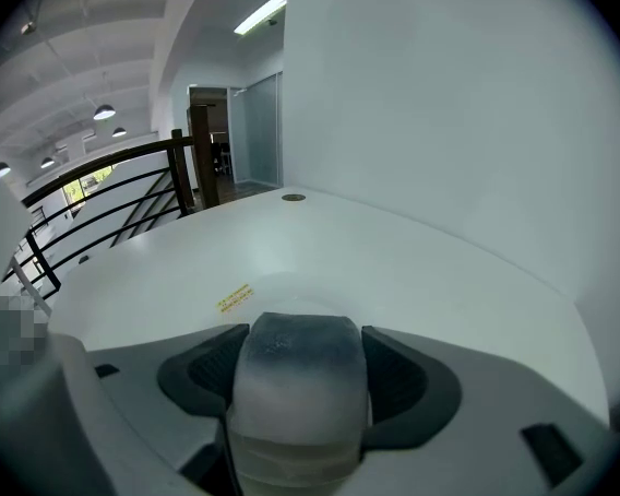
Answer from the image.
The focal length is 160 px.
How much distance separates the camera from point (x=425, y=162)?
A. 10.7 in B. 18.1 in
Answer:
A.
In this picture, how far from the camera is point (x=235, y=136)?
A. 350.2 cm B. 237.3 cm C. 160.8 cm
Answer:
A.
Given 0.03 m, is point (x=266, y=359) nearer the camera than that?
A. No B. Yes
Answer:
A.
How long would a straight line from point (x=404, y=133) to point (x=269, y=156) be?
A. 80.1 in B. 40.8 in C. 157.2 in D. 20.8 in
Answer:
C.
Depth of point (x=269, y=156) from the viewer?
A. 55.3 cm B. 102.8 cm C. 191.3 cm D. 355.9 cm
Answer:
D.
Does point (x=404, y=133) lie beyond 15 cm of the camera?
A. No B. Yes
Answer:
B.
